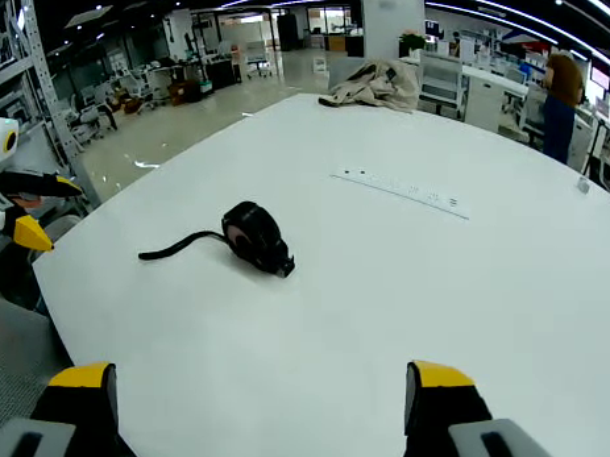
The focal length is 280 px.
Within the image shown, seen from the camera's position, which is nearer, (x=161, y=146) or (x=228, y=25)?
(x=161, y=146)

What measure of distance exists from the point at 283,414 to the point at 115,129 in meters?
4.957

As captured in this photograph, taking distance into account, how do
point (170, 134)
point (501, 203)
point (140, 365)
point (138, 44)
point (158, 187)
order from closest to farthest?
point (140, 365)
point (501, 203)
point (158, 187)
point (170, 134)
point (138, 44)

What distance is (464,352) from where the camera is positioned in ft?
0.910

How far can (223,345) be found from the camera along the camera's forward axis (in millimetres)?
300

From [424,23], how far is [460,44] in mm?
827

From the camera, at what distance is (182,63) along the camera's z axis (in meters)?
4.015

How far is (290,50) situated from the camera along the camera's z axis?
17.842 feet

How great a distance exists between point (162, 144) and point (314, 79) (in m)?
2.935

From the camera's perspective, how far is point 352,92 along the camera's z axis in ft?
3.299

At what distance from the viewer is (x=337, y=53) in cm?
518.6

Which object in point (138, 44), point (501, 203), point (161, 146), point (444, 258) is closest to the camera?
point (444, 258)

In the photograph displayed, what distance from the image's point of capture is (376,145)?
689 millimetres

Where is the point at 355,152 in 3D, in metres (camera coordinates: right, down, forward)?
(0.125, -0.185, 0.657)

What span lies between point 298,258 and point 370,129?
537mm

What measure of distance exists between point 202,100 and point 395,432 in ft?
15.958

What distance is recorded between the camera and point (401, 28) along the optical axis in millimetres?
4021

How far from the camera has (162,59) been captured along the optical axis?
13.842 feet

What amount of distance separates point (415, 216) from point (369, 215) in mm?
85

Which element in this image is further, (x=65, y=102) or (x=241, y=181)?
(x=65, y=102)

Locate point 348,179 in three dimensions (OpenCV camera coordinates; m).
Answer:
(0.090, -0.099, 0.561)

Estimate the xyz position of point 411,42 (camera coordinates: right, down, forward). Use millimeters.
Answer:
(1445, -2326, 2782)

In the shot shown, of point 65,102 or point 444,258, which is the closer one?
point 444,258
